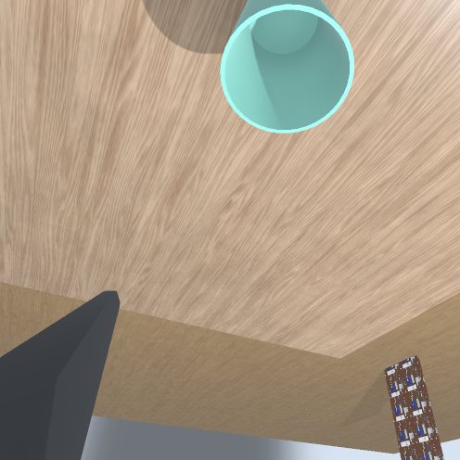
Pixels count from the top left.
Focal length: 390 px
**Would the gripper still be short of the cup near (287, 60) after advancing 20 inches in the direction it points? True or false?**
false

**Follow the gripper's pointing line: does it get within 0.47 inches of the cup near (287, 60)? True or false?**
false

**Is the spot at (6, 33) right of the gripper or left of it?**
left

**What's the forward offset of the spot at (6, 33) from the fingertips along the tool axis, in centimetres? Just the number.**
32.7

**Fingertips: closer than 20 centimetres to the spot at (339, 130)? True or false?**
false

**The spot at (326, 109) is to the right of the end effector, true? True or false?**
true

